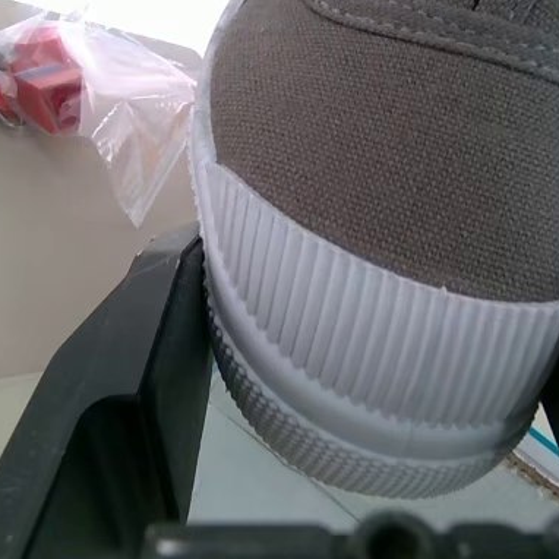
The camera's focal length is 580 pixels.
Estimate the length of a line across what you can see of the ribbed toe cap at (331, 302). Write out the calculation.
True span ≈ 4.5 cm
Endpoints: (209, 256), (538, 381)
Span in pixels = √((538 - 209)² + (381 - 256)²) = 352 px
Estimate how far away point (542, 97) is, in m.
0.069
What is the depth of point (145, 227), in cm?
38.3
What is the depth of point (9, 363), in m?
0.260
